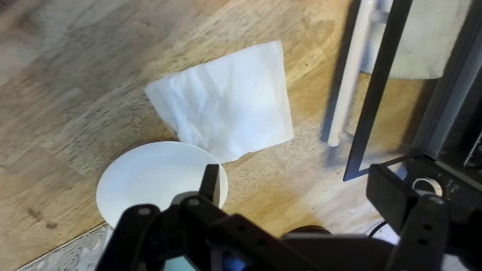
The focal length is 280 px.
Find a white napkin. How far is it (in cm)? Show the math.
Pixel: (220, 102)
Opposite edges: (171, 127), (286, 88)
Size in pixels = √((286 - 171)² + (127 - 88)²) = 121 px
Actual size ≈ 15.5 cm
Depth = focal length × actual size / size in pixels = 280 × 15.5 / 121 = 35.9 cm
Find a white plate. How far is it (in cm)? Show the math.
Pixel: (156, 171)
Opposite edges: (96, 199), (212, 155)
Size in pixels = √((212 - 96)² + (199 - 155)²) = 124 px
Actual size ≈ 15.8 cm
Depth = focal length × actual size / size in pixels = 280 × 15.8 / 124 = 35.7 cm
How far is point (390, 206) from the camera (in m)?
0.136
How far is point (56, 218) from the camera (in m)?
0.370
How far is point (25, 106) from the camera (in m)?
0.290
